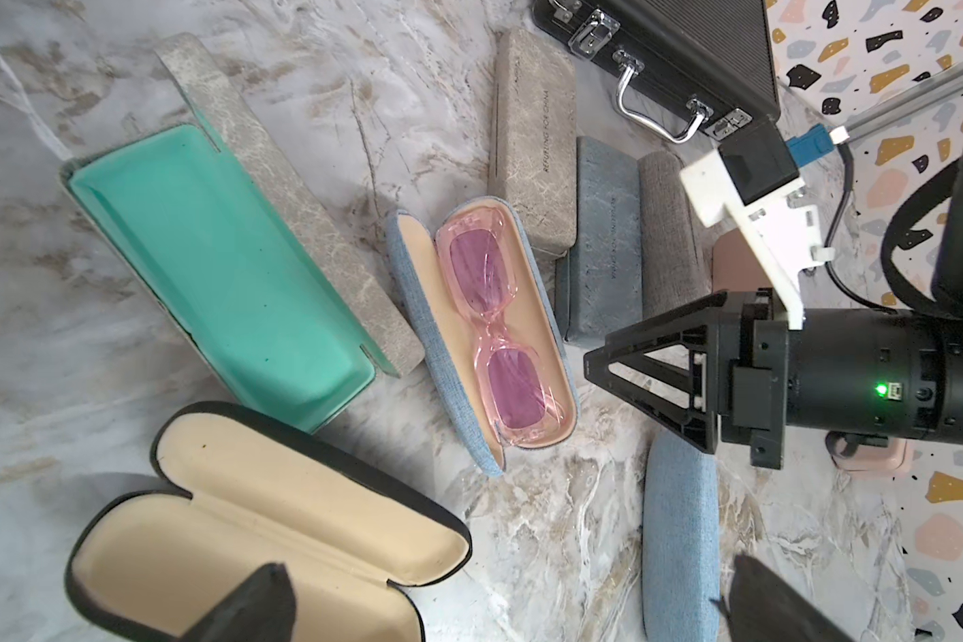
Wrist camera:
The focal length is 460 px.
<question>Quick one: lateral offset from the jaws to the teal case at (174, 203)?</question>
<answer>17.3 cm to the left</answer>
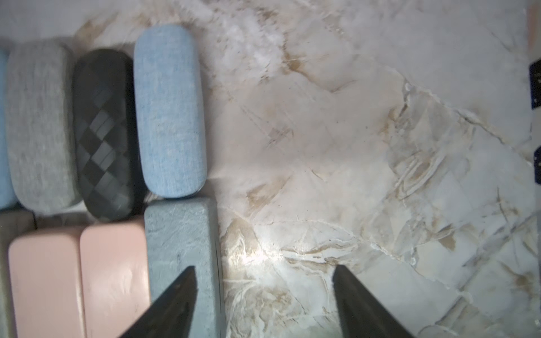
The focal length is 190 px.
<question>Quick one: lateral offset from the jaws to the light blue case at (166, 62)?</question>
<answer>9.6 cm to the left</answer>
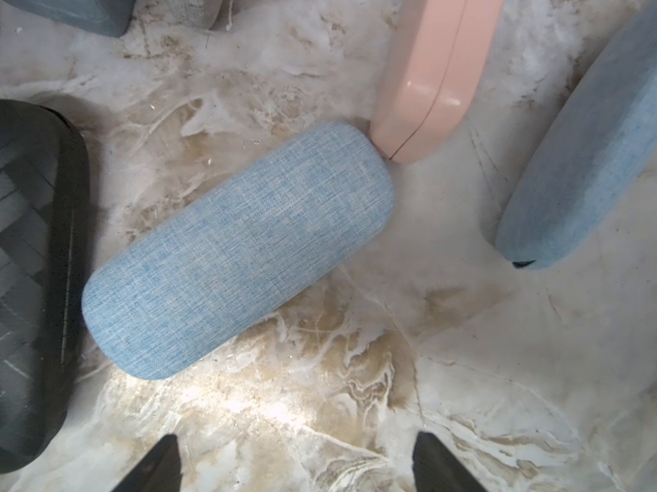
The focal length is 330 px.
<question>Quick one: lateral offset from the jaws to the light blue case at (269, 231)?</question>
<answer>1.5 cm to the left</answer>
